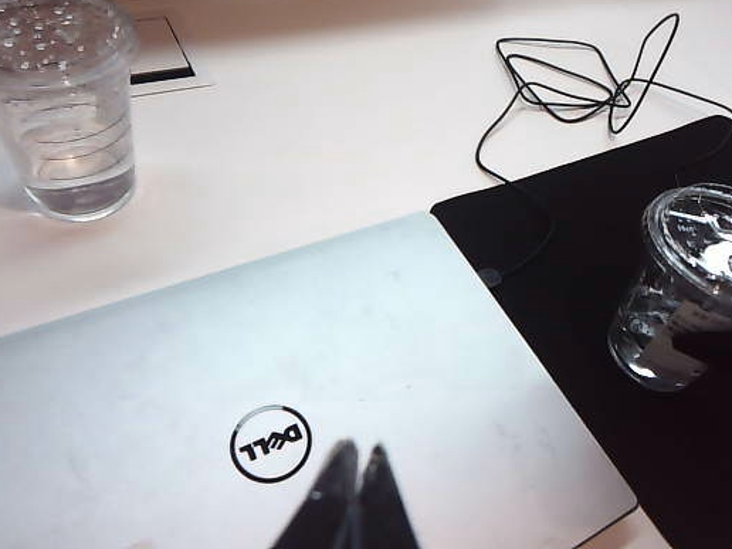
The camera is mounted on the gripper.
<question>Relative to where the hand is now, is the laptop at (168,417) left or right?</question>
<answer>left</answer>
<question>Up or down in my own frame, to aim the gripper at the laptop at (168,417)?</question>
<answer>down</answer>
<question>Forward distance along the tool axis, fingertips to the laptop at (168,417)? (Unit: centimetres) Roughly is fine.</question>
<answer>about 17 cm</answer>
